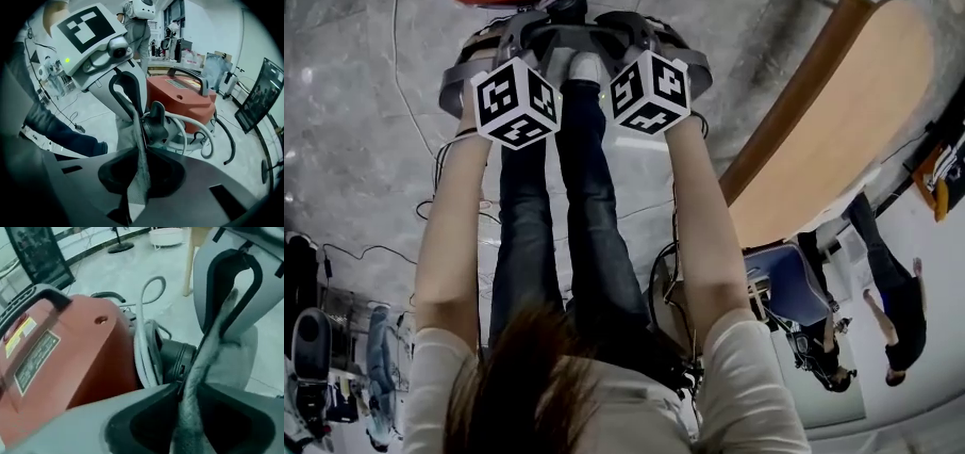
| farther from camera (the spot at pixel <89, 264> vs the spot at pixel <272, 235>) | The spot at pixel <89, 264> |
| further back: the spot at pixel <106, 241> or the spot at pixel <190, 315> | The spot at pixel <106, 241> |
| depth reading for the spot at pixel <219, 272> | 10.4 cm |
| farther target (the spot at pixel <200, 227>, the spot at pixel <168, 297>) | The spot at pixel <168, 297> |
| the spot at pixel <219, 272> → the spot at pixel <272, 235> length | 6.6 cm |
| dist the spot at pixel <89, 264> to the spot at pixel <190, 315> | 160.5 cm |
